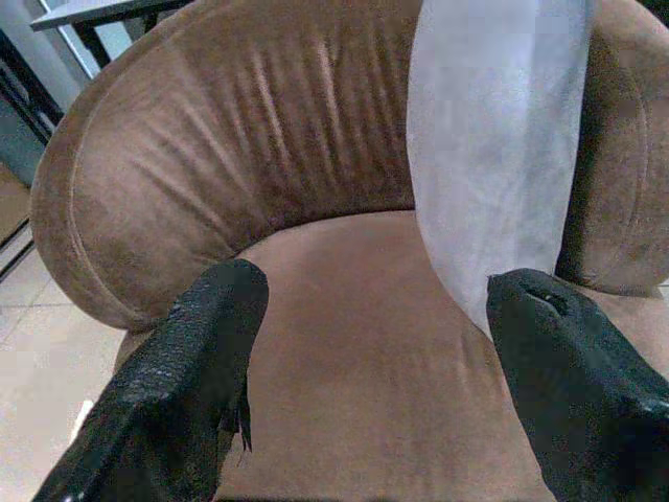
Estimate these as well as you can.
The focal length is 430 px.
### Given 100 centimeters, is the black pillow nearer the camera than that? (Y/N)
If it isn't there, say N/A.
N/A

### I want to know how far the pillow is from the camera. Answer in a sentence. If it isn't there, say N/A.
In camera coordinates, the pillow has a depth of 40.3 centimeters.

### How much more distant from the viewpoint is pixel (453, 343) than pixel (475, 29)? Answer in a sentence.
From the viewpoint, pixel (453, 343) is farther than pixel (475, 29) by approximately 14.6 centimeters.

### How far off is pixel (154, 200) from pixel (65, 144)? Answer in a sentence.
Pixel (65, 144) and pixel (154, 200) sit about 13.9 centimeters from each other.

